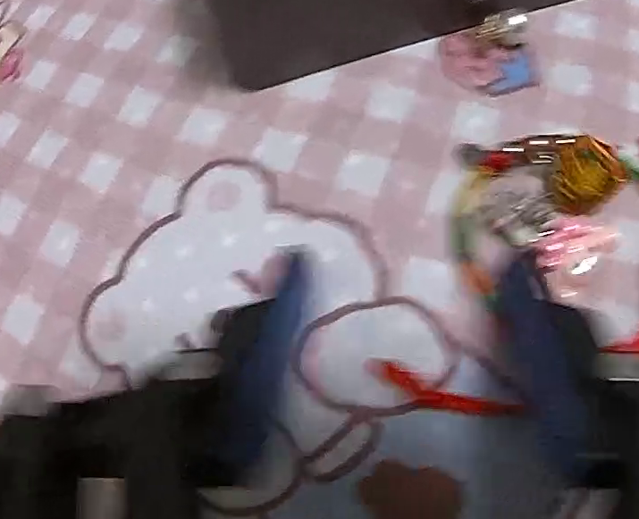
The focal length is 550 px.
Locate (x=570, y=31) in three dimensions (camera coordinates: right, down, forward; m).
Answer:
(0.079, -0.070, 0.150)

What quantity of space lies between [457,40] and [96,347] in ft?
0.443

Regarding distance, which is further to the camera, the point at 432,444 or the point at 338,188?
the point at 338,188

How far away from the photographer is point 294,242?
0.137 meters

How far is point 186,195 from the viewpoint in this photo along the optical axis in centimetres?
14.6

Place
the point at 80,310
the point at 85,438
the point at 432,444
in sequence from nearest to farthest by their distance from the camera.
the point at 85,438 → the point at 432,444 → the point at 80,310

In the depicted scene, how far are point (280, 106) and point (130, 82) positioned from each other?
0.053 m

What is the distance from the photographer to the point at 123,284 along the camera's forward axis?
138mm

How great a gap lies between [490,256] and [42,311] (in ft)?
0.386

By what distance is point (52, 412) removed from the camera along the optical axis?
0.264 feet

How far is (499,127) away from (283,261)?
0.222 ft

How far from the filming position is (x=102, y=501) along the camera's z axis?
0.382 feet

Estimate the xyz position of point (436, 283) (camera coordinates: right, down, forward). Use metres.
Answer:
(0.027, 0.006, 0.128)

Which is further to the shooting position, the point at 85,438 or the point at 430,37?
the point at 430,37

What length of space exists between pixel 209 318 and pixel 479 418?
0.066m

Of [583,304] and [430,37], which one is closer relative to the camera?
[583,304]

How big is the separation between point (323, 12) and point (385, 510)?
0.123 meters

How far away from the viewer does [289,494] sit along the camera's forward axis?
114mm

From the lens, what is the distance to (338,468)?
4.53 inches

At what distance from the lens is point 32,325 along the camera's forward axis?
13.6cm

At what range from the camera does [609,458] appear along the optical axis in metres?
0.068

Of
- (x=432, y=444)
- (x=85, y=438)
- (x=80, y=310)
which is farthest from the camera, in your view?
(x=80, y=310)

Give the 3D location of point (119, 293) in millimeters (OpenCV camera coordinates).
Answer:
(-52, 11, 137)
